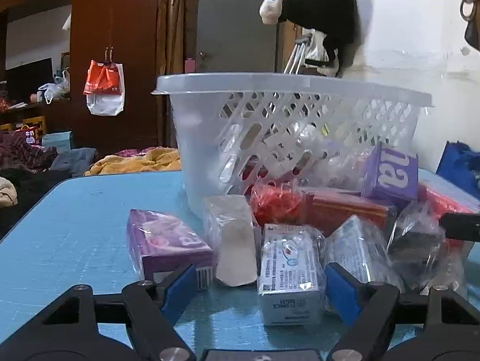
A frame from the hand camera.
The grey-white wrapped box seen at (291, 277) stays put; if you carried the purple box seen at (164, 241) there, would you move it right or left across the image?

right

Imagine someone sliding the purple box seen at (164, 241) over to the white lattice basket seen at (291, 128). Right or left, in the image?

right

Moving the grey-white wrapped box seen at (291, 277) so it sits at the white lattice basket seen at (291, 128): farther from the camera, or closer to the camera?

farther

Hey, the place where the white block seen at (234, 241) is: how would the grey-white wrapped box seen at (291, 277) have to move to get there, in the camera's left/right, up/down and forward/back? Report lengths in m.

left 0.030 m; up 0.013 m; forward 0.033 m

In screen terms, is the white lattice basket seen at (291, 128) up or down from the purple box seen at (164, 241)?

up

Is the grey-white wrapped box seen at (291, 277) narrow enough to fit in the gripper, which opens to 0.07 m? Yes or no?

yes

